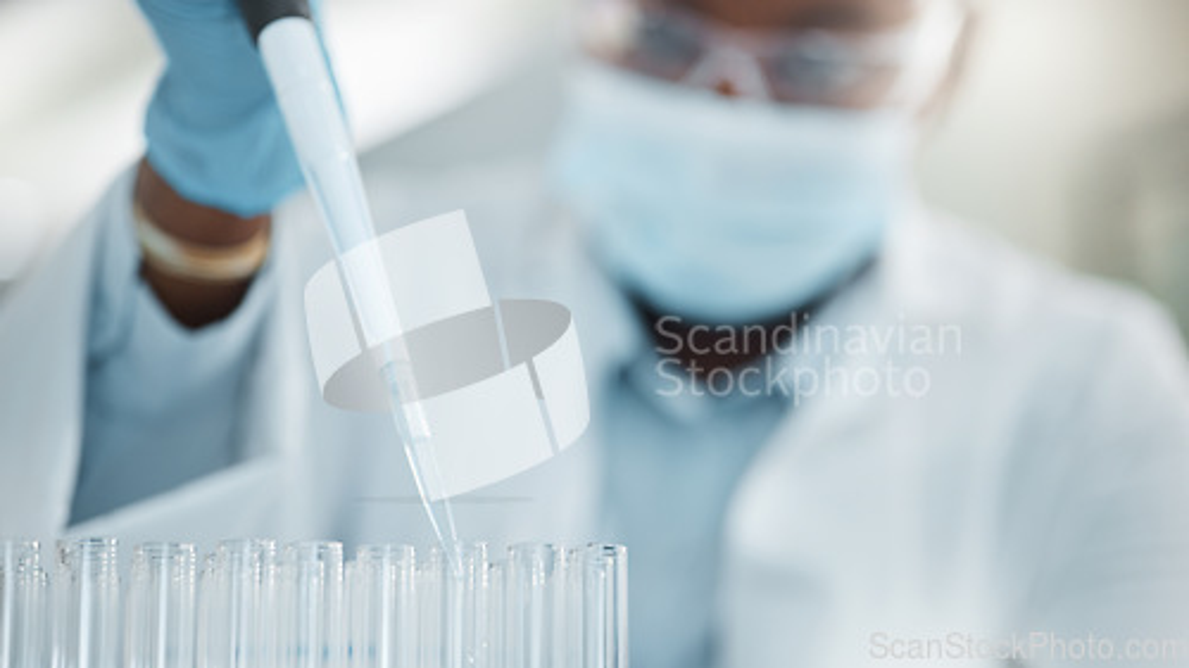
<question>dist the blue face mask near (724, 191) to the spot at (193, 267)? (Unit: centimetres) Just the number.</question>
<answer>23.4</answer>
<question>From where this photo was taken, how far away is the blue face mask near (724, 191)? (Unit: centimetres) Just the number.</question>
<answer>88.0</answer>
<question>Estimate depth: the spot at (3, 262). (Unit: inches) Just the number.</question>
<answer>37.7</answer>
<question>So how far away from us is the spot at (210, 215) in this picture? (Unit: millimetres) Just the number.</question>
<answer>815</answer>
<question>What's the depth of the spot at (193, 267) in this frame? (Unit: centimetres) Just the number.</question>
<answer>81.8</answer>
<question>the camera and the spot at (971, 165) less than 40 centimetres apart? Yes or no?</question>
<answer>no</answer>
